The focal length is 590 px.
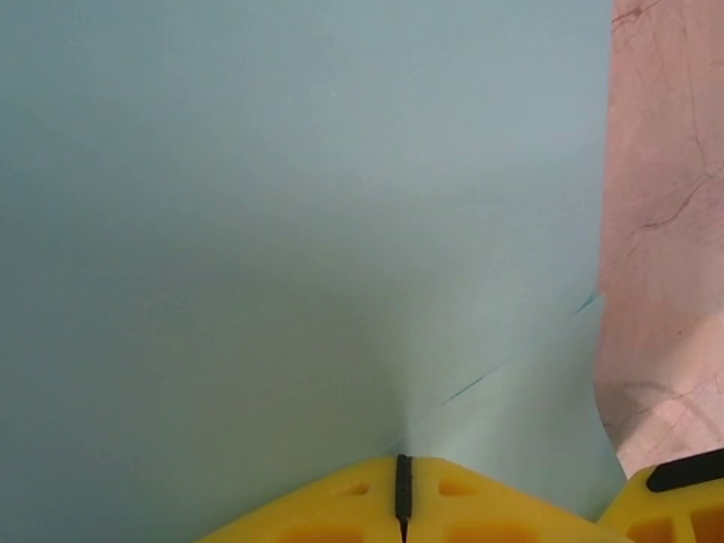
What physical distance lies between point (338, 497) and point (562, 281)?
58 millimetres

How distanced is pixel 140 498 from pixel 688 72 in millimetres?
121

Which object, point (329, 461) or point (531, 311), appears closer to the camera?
point (329, 461)

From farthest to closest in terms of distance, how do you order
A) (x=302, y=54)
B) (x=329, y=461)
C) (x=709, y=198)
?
(x=709, y=198), (x=329, y=461), (x=302, y=54)

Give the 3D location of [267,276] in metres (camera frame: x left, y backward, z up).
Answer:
(0.011, -0.067, -0.001)

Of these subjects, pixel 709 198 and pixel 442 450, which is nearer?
pixel 442 450

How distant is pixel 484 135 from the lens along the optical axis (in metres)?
0.082

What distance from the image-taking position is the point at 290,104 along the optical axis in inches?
2.45

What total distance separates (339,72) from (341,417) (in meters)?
0.046

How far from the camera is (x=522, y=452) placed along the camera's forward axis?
0.120 meters

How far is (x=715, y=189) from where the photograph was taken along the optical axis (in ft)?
0.461

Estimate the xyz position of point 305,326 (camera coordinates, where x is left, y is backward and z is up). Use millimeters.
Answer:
(7, -73, -7)

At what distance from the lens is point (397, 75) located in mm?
70

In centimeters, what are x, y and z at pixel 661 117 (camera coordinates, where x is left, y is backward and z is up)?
(-5.9, -11.2, 3.0)

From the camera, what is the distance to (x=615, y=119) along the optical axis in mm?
102

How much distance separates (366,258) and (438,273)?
1.4 centimetres

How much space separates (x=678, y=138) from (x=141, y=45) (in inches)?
4.33

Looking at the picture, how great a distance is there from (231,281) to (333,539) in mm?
34

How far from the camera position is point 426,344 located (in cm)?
8.9

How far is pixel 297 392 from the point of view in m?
0.076

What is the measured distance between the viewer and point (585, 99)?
95mm

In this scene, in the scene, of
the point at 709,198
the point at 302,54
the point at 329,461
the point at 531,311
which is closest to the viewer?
the point at 302,54

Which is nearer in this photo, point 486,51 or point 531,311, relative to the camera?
point 486,51
